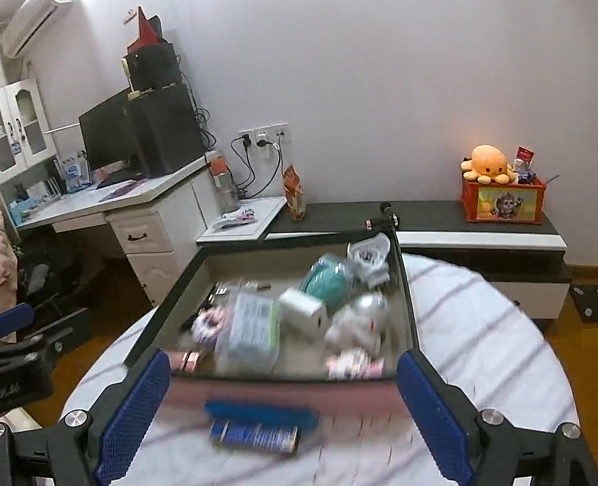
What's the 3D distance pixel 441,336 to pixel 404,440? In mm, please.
123 mm.
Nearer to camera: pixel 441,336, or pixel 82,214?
Pixel 441,336.
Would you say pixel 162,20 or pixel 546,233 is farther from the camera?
Pixel 162,20.
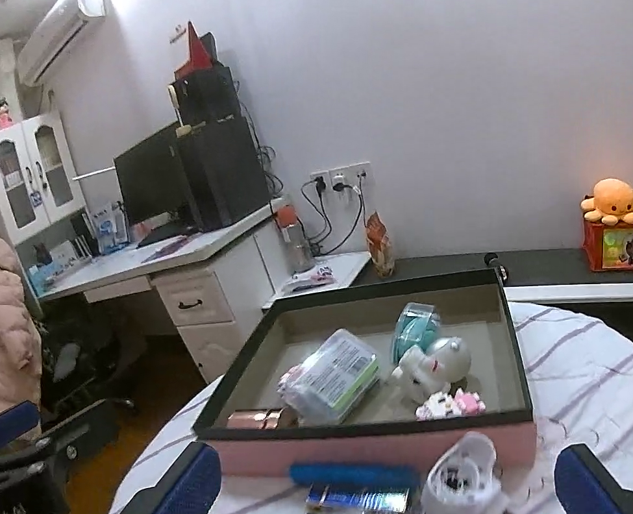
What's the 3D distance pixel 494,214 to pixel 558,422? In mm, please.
1161 mm.
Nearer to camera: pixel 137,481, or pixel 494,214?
Pixel 137,481.
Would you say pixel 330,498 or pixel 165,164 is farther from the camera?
Pixel 165,164.
